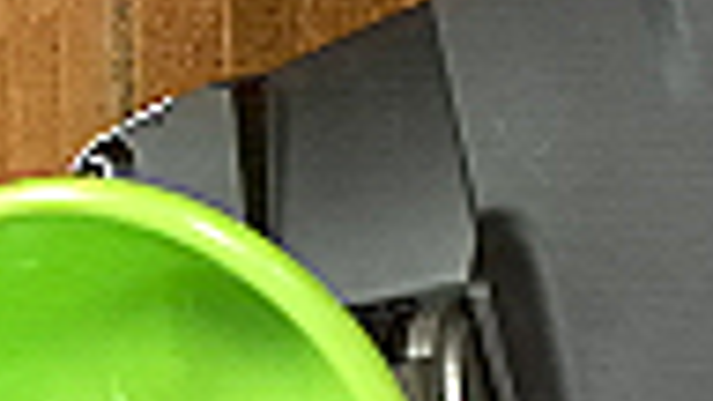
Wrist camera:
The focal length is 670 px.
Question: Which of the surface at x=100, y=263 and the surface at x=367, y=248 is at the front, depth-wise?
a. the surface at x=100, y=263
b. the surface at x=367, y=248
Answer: a

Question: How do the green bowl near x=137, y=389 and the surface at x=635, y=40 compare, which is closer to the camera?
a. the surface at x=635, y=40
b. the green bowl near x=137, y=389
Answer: b

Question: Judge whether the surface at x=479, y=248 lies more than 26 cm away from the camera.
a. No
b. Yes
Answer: b

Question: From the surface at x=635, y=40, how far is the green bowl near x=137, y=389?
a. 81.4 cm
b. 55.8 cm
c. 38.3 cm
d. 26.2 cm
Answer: c

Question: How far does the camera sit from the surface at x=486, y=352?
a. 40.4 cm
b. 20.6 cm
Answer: a

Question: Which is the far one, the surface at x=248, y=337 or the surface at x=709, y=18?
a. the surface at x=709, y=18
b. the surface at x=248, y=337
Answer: a

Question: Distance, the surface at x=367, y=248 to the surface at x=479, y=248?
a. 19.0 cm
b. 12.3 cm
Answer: b

